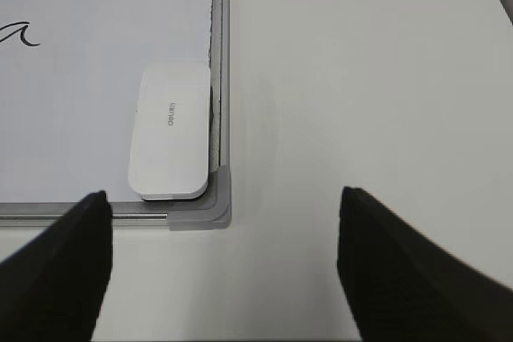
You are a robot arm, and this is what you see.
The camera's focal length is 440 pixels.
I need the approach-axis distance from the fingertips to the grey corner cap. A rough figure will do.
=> Still 7 inches.
